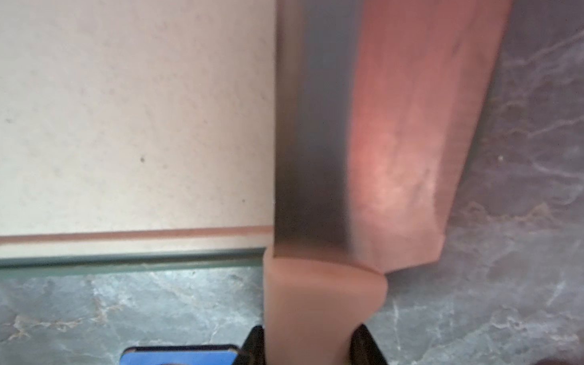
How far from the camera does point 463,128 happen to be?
7.4 cm

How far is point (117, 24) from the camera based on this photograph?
0.062 meters

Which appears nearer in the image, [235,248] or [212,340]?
[235,248]

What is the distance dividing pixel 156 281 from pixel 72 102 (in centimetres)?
5.7

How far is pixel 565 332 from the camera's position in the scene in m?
0.103

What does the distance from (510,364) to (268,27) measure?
6.06 inches

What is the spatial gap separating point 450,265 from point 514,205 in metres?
0.027

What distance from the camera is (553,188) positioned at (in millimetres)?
81

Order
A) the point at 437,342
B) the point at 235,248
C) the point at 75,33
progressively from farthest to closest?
the point at 437,342 > the point at 235,248 > the point at 75,33

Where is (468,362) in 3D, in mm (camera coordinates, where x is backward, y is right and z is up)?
(-109, 76, -72)

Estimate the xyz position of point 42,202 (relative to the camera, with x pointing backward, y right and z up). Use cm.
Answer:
(-7.7, -6.8, -0.5)

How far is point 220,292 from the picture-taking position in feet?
0.316

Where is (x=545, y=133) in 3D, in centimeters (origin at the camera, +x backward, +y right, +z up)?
(-7.5, 7.4, 1.3)

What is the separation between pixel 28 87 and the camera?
6.6 cm

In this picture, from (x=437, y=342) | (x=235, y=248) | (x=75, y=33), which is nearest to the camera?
(x=75, y=33)

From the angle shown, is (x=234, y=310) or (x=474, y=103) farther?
(x=234, y=310)

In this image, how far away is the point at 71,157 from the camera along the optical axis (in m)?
0.072

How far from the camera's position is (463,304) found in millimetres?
98

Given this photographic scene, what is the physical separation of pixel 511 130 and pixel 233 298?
0.103m

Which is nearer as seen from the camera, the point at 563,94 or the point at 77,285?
the point at 563,94

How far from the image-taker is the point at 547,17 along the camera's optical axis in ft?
0.213

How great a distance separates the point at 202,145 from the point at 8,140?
4.7 centimetres

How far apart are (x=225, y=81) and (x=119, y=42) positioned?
0.078 feet
